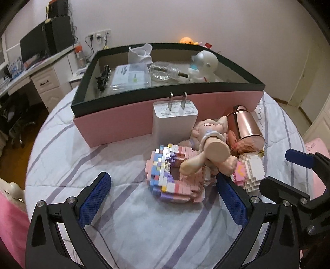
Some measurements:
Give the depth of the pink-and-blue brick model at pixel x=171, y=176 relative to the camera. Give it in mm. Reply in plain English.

The camera sees the pink-and-blue brick model at pixel x=171, y=176 at a depth of 95 mm.

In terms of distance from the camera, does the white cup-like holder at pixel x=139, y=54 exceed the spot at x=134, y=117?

yes

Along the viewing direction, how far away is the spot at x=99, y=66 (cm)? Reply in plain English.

The z-distance from the camera to the spot at x=99, y=66 is 23.5 cm.

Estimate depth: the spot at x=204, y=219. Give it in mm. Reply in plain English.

Relative to the camera, the spot at x=204, y=219 sits at a depth of 88 mm.

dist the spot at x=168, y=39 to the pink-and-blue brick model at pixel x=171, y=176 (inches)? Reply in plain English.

The direct distance between the spot at x=168, y=39 and the pink-and-blue brick model at pixel x=171, y=176 works out to 53.7 in.

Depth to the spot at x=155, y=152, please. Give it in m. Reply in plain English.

The distance from the camera to the spot at x=155, y=152 is 0.111 m.

